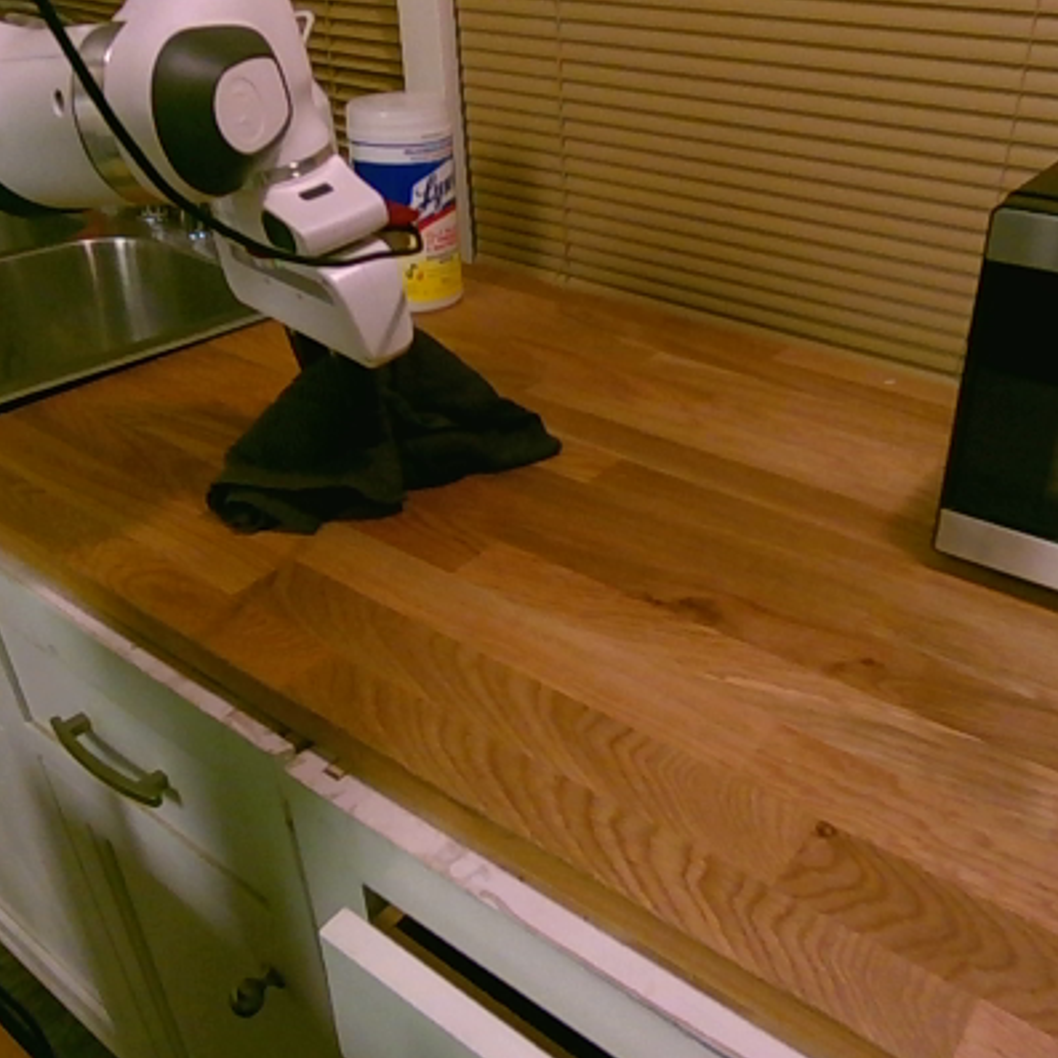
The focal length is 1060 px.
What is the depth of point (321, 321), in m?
0.709
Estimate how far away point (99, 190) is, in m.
0.579
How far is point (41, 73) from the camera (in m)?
0.552
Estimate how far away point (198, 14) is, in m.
0.568
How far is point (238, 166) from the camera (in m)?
0.577
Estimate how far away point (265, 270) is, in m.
0.741
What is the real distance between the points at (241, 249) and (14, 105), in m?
0.209
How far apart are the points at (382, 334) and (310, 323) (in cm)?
7.4
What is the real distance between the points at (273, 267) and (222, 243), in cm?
7.0
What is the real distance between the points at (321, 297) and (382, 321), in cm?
4.8
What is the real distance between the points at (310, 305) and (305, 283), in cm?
1.4
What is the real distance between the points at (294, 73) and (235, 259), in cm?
17.2
